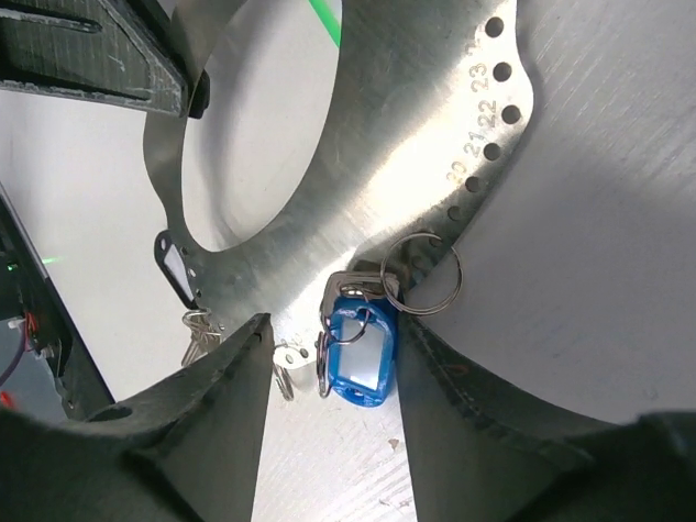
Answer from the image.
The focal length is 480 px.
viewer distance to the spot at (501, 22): 11.3 centimetres
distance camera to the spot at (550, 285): 12.0 centimetres
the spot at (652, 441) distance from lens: 3.3 centimetres
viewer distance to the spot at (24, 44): 15.9 centimetres
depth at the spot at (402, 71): 13.5 centimetres
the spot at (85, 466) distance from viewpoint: 4.3 centimetres
